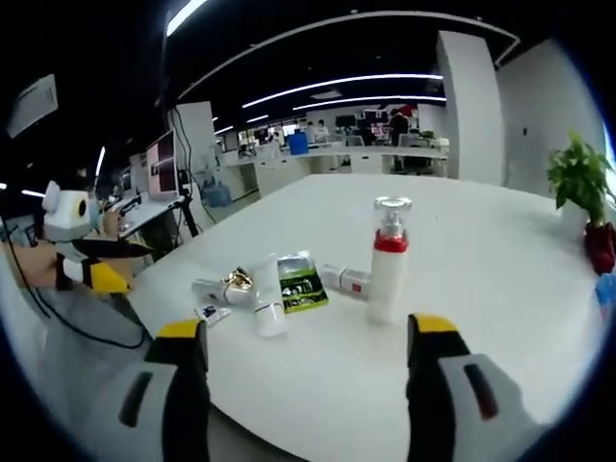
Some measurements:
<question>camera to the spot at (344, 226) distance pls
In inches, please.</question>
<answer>It's 20.7 in away.</answer>
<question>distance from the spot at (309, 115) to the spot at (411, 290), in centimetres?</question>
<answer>Looks like 589.4 cm.</answer>
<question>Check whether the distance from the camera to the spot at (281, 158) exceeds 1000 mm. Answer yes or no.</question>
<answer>yes</answer>
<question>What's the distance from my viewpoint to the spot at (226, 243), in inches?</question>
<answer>21.2 in from the camera.</answer>
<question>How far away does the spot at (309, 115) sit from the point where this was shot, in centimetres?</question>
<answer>Roughly 512.6 cm.</answer>
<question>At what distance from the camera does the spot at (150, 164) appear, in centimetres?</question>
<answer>Estimated at 63.9 cm.</answer>
